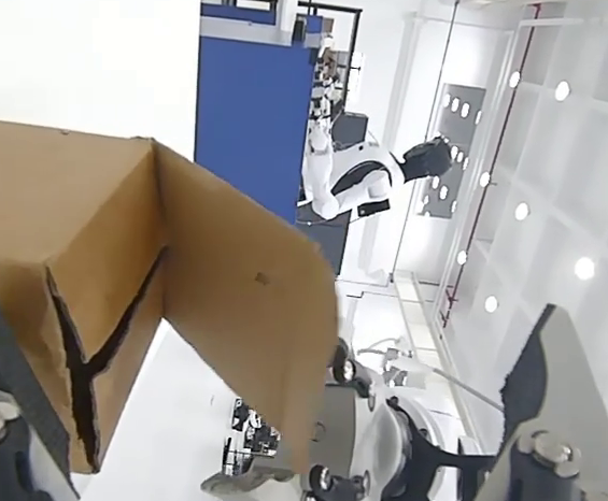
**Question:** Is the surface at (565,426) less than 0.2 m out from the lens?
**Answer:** Yes

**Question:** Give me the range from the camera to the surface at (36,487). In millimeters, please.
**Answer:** 69 mm

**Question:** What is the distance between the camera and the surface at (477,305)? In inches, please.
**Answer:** 298.3 in

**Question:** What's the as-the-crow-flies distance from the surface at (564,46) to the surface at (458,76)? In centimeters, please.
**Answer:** 130.2 cm

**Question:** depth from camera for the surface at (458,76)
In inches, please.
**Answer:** 287.9 in

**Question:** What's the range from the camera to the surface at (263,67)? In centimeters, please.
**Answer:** 102.6 cm

